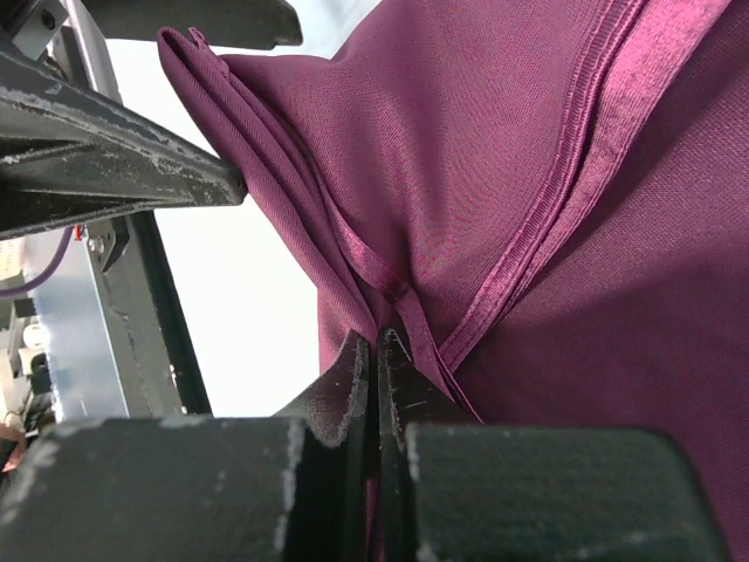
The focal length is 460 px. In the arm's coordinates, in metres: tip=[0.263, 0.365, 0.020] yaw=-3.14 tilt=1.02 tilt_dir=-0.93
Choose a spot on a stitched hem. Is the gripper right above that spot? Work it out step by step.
Stitched hem: at (558, 198)
Going straight down, the gripper lands at: (392, 331)
Gap right in the image: about 0.057 m
Gap up in the image: about 0.042 m
Image right, in the arm's axes = (cos(yaw), sin(yaw)) = (cos(-3.14), sin(-3.14)) = (-1.000, -0.002)
Image up, in the arm's axes = (-sin(yaw), cos(yaw)) = (0.002, -1.000)
Move = gap right * image right + gap up * image up = 0.057 * (-1.000, -0.002) + 0.042 * (0.002, -1.000) = (-0.057, -0.042) m
Goal = tip + move = (0.263, 0.365) + (-0.057, -0.042) = (0.206, 0.323) m
Distance to move = sqrt((-0.057)^2 + (-0.042)^2) = 0.071 m
Lined up (within 0.02 m)? 0.071 >= 0.02, so no
